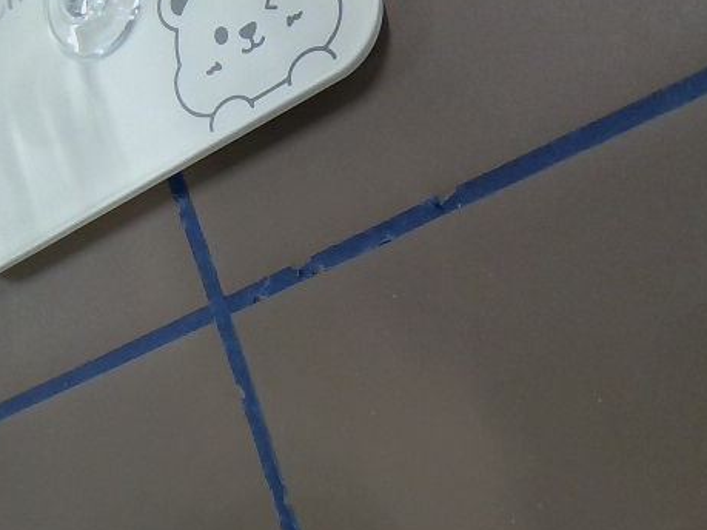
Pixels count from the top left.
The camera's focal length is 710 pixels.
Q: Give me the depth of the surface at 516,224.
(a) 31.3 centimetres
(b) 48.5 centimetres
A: a
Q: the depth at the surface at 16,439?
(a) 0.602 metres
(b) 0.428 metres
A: b
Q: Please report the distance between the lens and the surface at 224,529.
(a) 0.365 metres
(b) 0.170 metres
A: a
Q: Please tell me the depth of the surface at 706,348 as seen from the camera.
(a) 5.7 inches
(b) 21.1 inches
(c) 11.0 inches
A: c
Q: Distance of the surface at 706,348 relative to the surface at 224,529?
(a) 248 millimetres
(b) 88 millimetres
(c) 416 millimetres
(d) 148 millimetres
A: a
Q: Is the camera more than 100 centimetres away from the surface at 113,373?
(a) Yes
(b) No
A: b
